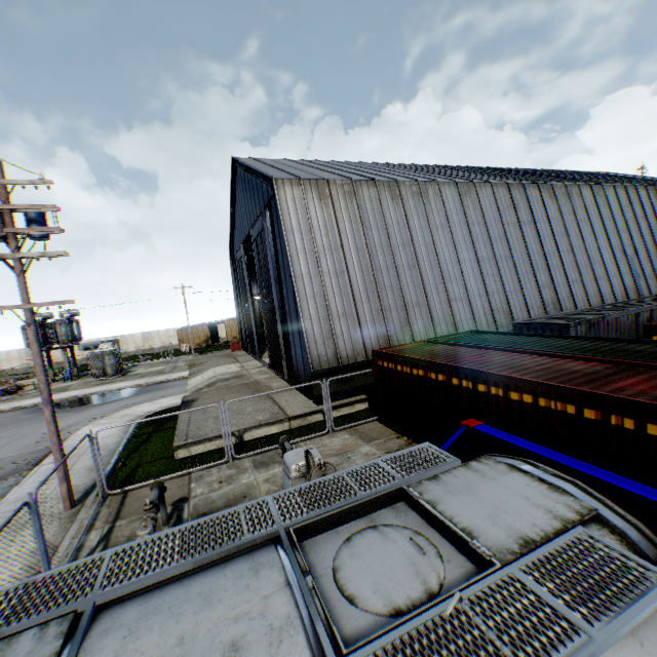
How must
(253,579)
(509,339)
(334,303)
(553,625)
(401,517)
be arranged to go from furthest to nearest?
(334,303)
(509,339)
(401,517)
(253,579)
(553,625)

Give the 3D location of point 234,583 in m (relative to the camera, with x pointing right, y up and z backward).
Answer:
(-0.78, -2.11, -2.71)

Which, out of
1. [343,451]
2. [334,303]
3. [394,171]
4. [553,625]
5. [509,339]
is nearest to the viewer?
[553,625]

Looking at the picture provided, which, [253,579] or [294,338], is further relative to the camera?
[294,338]

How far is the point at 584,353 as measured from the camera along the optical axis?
8.79m

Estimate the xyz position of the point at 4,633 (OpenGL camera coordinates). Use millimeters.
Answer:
(-2471, -2330, -2506)

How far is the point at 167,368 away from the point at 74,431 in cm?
1675

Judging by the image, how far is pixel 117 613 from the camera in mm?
2615

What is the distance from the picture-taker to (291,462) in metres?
8.08

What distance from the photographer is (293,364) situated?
19234 millimetres

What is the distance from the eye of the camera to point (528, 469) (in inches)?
149

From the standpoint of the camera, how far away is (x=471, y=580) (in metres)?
2.46

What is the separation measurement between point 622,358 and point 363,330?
10095mm

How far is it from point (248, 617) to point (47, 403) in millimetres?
10156

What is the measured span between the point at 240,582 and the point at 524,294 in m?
22.2

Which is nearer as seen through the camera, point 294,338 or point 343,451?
point 343,451

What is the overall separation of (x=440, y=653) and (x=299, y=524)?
5.43 ft

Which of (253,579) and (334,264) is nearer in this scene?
(253,579)

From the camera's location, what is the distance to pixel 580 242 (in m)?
23.4

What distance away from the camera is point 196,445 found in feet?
41.0

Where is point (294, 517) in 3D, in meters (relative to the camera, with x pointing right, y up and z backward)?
(-0.36, -1.98, -3.44)

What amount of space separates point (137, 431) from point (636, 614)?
60.8ft

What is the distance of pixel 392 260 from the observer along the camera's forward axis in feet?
57.9
